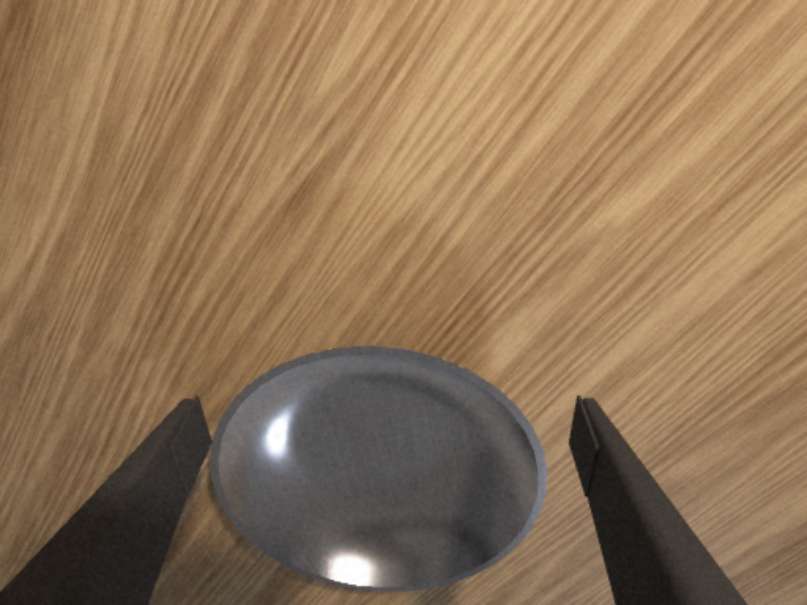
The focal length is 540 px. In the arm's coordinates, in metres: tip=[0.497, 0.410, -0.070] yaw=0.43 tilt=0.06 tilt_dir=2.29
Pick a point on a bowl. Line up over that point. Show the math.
Bowl: pixel (379, 468)
Spot straight below the gripper: (393, 355)
Error right in the image ≈ -0.009 m
Error up in the image ≈ -0.068 m
Image right, in the arm's axes = (cos(yaw), sin(yaw)) = (cos(0.43), sin(0.43)) = (0.909, 0.417)
Image up, in the arm's axes = (-sin(yaw), cos(yaw)) = (-0.417, 0.909)
Move = error right × image right + error up × image up = -0.009 × (0.909, 0.417) + (-0.068) × (-0.417, 0.909) = (0.020, -0.066) m
Goal = tip + move = (0.497, 0.410) + (0.020, -0.066) = (0.517, 0.344) m
Length of the move = √(0.020² + (-0.066)²) = 0.069 m
Lined up already (within 0.02 m)? 0.069 ≥ 0.02, so no
